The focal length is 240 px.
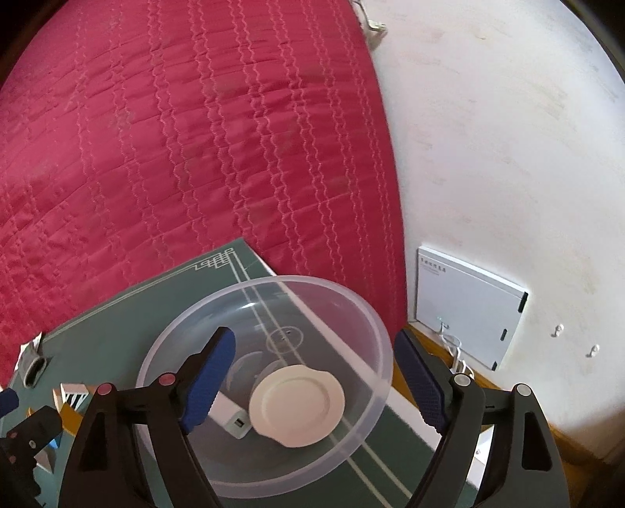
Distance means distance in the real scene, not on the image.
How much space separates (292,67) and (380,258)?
0.610 m

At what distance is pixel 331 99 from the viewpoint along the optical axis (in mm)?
506

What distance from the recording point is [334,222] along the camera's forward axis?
2.034 feet

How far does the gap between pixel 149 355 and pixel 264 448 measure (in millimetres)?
146

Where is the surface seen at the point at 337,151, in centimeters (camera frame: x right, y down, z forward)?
(6.2, -28.8, 56.4)

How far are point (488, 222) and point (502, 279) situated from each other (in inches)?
6.18

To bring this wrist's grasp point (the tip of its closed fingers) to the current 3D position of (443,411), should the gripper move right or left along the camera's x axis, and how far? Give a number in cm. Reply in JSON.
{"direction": "right", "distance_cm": 4.0}

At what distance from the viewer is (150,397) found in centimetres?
5.7

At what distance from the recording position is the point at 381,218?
698 mm

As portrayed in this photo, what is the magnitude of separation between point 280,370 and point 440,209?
64.8 cm

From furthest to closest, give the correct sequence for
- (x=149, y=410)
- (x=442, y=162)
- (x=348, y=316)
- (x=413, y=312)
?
(x=413, y=312) > (x=442, y=162) > (x=348, y=316) > (x=149, y=410)

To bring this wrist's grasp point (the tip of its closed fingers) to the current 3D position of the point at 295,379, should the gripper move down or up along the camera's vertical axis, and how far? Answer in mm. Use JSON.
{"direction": "down", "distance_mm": 47}

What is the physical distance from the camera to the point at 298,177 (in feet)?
1.779

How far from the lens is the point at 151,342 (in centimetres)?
25.6

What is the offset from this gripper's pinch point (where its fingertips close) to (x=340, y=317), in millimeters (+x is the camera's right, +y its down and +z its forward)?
(24, 13, 94)

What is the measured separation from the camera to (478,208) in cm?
50.3

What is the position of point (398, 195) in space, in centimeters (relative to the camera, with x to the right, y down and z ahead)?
(27.2, -21.9, 71.6)

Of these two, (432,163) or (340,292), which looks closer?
(340,292)

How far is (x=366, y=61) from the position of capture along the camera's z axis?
0.508 metres

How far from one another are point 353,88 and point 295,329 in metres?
0.625

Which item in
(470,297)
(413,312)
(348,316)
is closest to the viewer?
(348,316)

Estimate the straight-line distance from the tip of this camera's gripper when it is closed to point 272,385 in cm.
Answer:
6.7

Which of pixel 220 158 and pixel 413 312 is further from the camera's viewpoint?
pixel 413 312

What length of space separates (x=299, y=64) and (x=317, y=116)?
0.151m

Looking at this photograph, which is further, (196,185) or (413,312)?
(413,312)

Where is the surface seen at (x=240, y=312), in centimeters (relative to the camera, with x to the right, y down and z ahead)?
(-8.4, 5.6, 26.6)

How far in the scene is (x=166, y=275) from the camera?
17.04 inches
